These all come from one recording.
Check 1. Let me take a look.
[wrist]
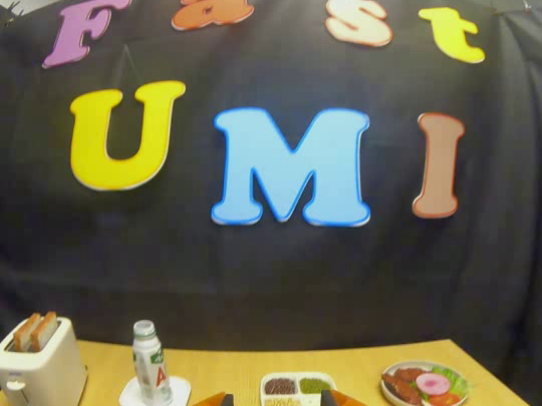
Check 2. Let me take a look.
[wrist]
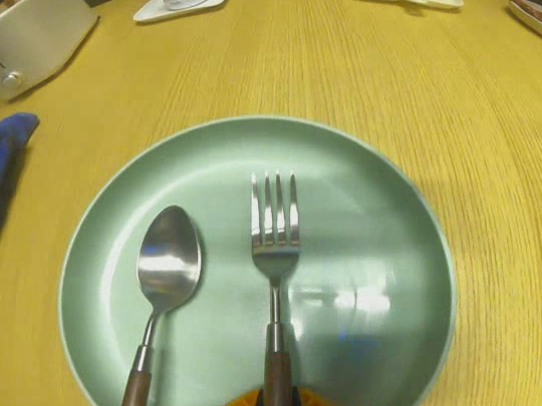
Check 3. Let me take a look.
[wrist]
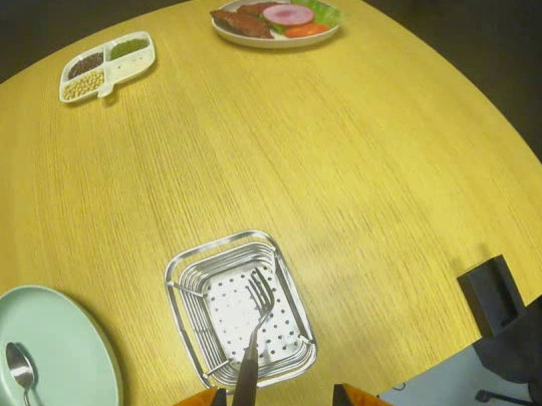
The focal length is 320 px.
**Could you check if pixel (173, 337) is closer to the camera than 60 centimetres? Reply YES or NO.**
YES

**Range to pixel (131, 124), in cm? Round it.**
It's about 38 centimetres away.

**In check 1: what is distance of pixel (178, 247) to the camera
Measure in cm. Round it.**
It's roughly 66 centimetres from the lens.

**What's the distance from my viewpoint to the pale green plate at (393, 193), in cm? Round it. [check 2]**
The depth is 15 centimetres.

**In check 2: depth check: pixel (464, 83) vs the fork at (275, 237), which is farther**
Probably pixel (464, 83).

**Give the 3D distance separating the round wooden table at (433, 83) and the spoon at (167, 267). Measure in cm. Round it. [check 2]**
They're about 25 centimetres apart.

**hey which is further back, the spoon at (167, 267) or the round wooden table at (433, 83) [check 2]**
Looks like the round wooden table.

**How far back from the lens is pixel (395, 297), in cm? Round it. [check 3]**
Pixel (395, 297) sits about 26 centimetres away.

